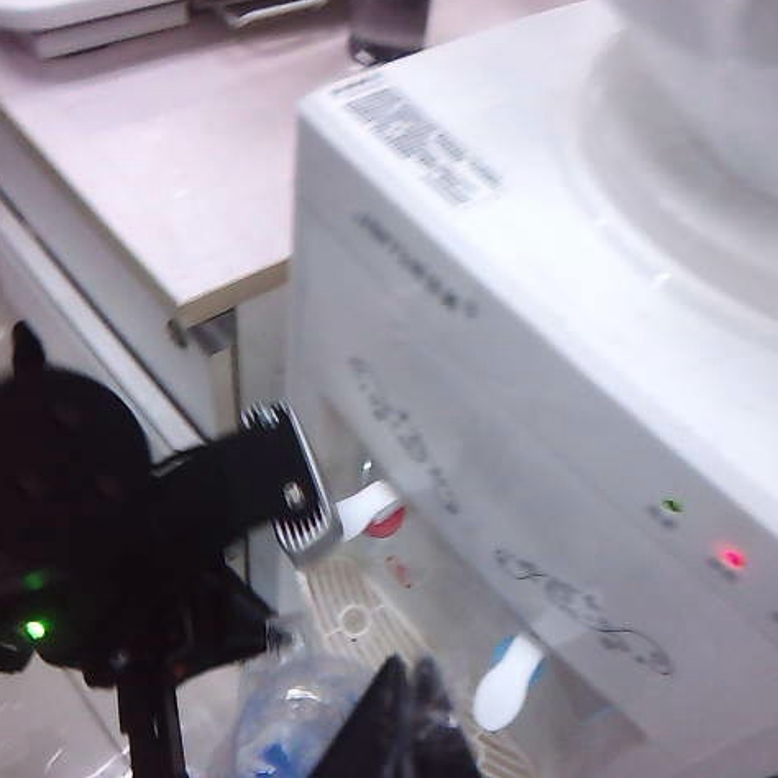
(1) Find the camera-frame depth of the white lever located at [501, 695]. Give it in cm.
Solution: 32.8 centimetres.
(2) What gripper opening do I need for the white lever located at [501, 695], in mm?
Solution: 19 millimetres.
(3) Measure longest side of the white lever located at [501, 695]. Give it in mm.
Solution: 45 millimetres.
